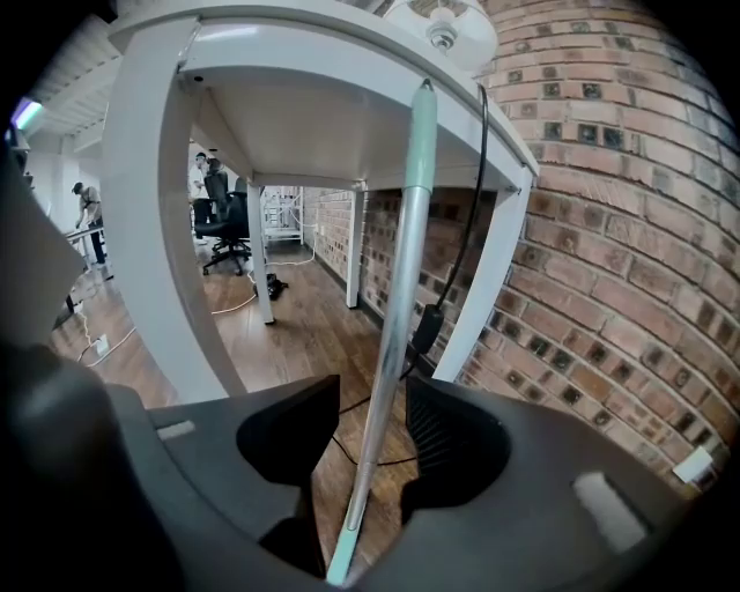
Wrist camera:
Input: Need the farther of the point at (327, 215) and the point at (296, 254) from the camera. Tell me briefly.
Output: The point at (296, 254) is the more distant one.
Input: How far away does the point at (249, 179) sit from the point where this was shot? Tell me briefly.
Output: 19.7 inches, roughly.
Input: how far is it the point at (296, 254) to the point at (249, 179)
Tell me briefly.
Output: ~64.9 inches
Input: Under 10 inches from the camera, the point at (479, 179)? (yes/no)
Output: Yes
